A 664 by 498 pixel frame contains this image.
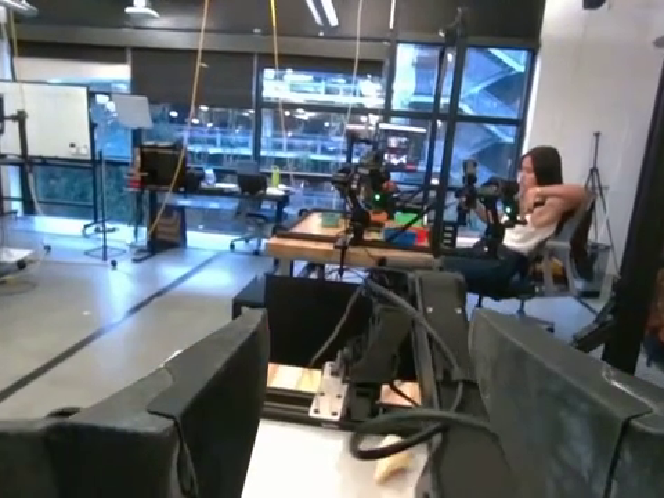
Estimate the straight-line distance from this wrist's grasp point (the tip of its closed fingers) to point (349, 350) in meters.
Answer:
0.605

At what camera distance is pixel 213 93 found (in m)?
4.718

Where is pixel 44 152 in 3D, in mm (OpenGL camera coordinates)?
(-3059, 1022, -4711)

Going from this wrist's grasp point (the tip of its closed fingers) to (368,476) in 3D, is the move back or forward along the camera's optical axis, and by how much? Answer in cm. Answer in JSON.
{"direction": "forward", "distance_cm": 50.5}

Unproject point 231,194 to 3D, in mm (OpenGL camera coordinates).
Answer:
(-1022, 554, -4557)

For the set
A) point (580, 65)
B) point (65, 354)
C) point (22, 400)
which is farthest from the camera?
point (580, 65)

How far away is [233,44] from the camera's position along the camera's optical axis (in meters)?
4.617

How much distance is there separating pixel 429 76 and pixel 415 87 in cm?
16.9

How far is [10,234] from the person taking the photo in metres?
4.717

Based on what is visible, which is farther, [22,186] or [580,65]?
[22,186]

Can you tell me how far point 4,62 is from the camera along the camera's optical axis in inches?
187.91

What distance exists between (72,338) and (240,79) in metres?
3.085

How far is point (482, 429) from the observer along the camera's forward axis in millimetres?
291

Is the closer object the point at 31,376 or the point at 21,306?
the point at 31,376

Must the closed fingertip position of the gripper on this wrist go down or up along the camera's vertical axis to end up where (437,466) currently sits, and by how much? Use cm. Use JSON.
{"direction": "down", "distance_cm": 11.7}

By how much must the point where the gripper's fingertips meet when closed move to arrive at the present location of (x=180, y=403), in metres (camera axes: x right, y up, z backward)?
(-0.030, -0.002, 0.047)

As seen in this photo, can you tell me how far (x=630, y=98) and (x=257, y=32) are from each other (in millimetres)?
3715

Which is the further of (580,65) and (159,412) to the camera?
(580,65)

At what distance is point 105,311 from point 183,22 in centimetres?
311.0

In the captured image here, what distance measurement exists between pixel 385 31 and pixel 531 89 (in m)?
1.669

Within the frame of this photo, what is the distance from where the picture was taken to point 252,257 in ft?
16.105

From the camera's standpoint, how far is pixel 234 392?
0.258 feet

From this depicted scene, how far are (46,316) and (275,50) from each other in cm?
323.4

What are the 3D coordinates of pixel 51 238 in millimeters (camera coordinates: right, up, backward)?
(-3062, 112, -4830)

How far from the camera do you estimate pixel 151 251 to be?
4.794 meters

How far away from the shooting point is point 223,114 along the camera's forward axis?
4757 millimetres

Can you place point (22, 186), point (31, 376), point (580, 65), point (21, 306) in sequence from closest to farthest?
1. point (31, 376)
2. point (21, 306)
3. point (580, 65)
4. point (22, 186)
